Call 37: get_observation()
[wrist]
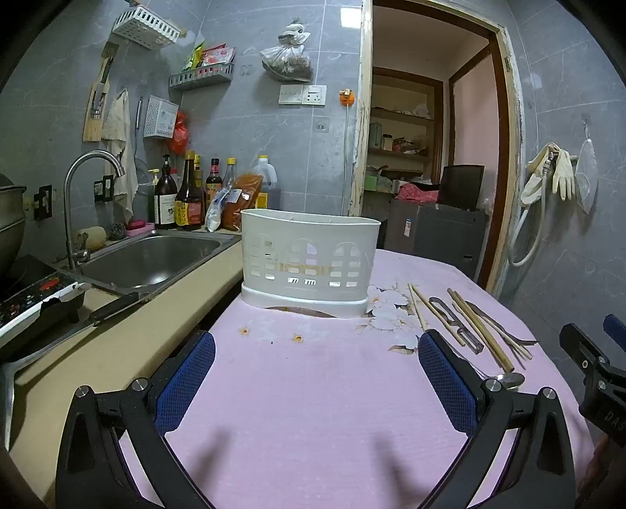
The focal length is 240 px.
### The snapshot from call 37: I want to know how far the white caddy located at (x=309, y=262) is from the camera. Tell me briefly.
30.0 cm from the camera.

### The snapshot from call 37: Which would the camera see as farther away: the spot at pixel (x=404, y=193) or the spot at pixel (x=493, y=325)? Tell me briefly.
The spot at pixel (x=404, y=193) is the more distant one.

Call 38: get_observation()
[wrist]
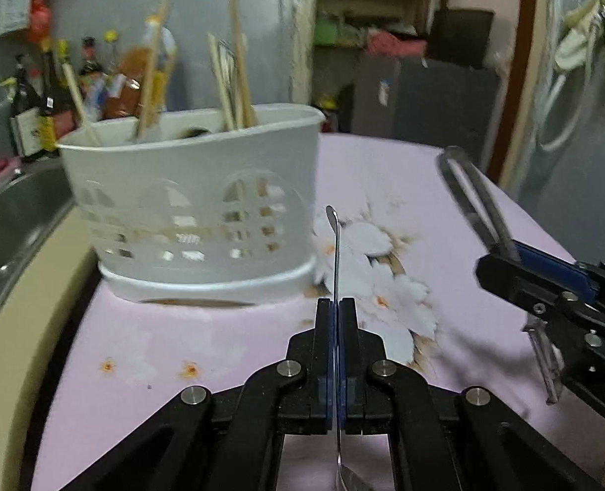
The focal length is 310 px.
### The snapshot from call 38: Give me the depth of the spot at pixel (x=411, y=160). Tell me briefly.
43.3 cm.

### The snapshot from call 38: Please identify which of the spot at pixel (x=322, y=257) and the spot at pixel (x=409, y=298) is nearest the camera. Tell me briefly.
The spot at pixel (x=409, y=298).

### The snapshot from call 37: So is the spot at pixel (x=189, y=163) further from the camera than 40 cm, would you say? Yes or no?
yes

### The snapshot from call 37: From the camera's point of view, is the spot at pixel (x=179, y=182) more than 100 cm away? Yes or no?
no

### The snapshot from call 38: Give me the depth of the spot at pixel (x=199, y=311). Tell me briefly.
About 21.3 cm from the camera.

